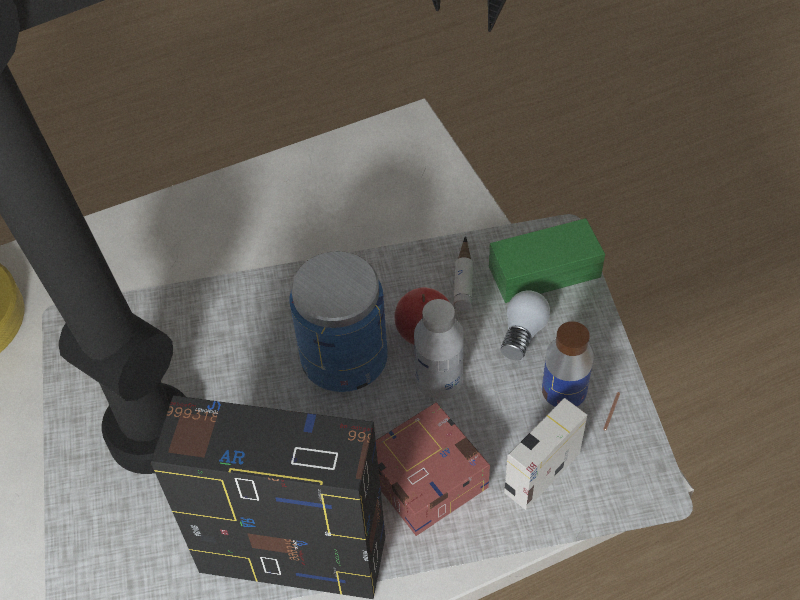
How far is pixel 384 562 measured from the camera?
1028mm

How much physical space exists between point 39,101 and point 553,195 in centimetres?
105.7

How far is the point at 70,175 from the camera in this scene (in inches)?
85.23

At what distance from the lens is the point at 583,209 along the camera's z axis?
2.072 metres

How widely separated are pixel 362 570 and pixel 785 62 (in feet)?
5.618

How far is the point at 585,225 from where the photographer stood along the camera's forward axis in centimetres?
120.3

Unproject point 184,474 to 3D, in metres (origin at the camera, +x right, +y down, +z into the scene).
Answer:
(-0.165, 0.134, 0.865)

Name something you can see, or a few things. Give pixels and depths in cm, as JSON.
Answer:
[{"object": "box", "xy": [274, 494], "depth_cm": 86.6}, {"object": "block", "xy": [546, 259], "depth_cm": 117.8}]

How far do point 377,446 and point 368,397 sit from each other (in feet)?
0.313

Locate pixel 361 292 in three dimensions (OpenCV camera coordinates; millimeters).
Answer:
(-36, -7, 1054)

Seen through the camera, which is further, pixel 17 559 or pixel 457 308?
pixel 457 308

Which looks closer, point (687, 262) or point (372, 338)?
point (372, 338)

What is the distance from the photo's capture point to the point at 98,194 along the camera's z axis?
213.3 cm

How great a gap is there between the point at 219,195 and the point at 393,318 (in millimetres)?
270

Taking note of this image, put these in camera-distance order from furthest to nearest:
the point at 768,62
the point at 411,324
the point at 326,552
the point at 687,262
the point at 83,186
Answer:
1. the point at 768,62
2. the point at 83,186
3. the point at 687,262
4. the point at 411,324
5. the point at 326,552

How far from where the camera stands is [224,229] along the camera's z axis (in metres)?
1.272

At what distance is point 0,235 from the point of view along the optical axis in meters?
2.081

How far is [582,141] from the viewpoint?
7.132ft
